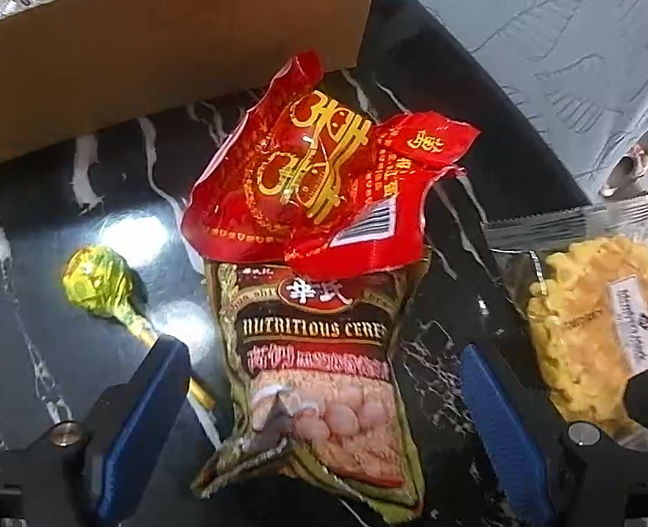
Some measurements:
How far back from the lens is the point at x=249, y=235 (centimeters)? Tell me briefly. Answer: 15.4 cm, roughly.
how far away is the point at x=187, y=480 from the camera in this shot
I need it in centimeters. Tell me briefly. Answer: 14.9 cm.
For this photo, is the point at x=538, y=93 or the point at x=245, y=383 closer to the camera? Answer in a sentence. Answer: That would be the point at x=245, y=383.
